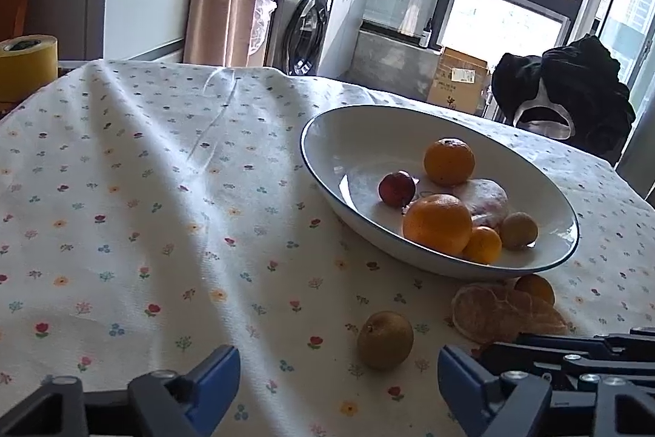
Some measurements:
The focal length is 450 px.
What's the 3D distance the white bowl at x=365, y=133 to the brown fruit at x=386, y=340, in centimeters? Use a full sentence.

The white bowl at x=365, y=133 and the brown fruit at x=386, y=340 are 20.5 cm apart.

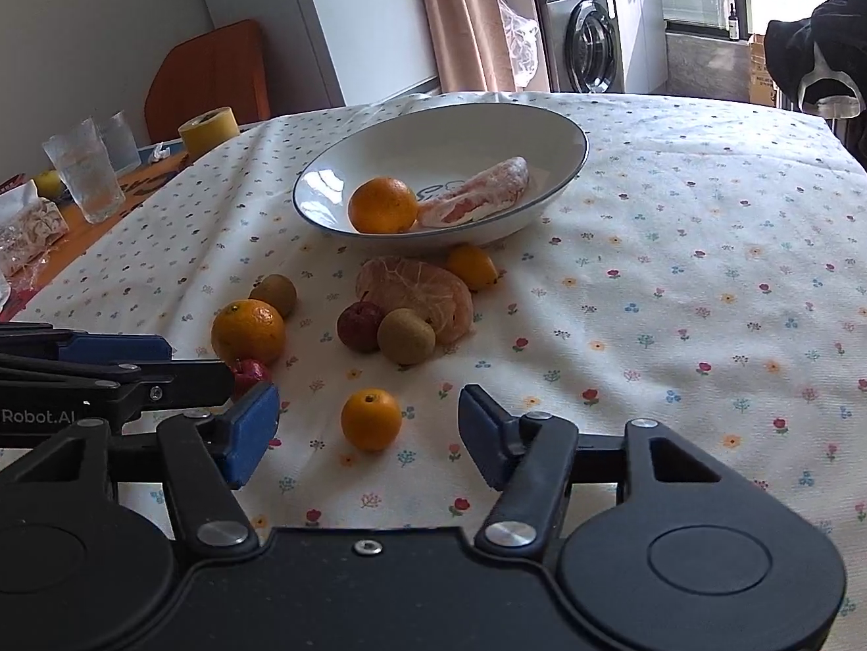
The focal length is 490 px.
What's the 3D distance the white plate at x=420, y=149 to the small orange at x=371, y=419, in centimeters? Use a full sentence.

The white plate at x=420, y=149 and the small orange at x=371, y=419 are 27.0 cm apart.

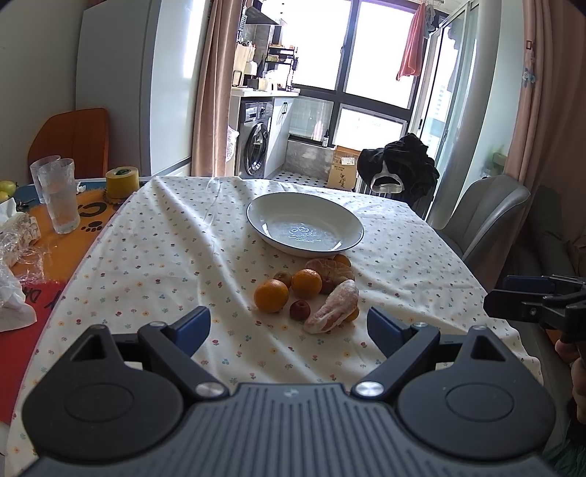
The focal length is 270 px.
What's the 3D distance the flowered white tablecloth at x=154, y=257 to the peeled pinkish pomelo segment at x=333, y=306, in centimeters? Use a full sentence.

The flowered white tablecloth at x=154, y=257 and the peeled pinkish pomelo segment at x=333, y=306 are 26.8 cm apart.

